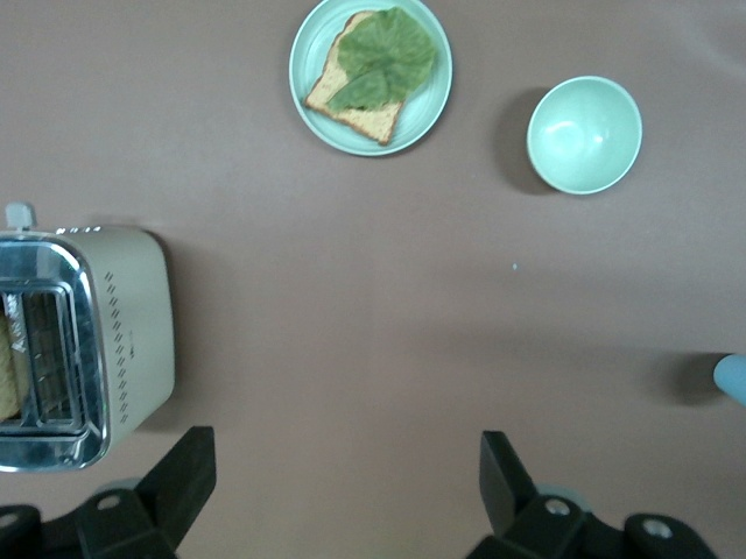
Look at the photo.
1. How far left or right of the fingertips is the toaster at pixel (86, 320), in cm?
27.9 centimetres left
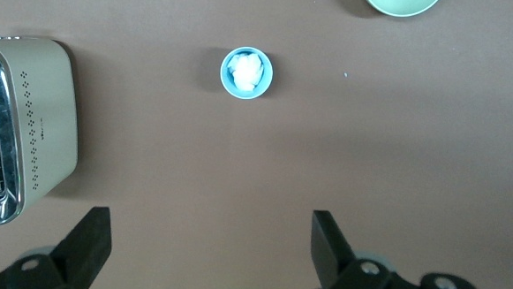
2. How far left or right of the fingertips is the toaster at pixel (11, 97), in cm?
27.0 centimetres left
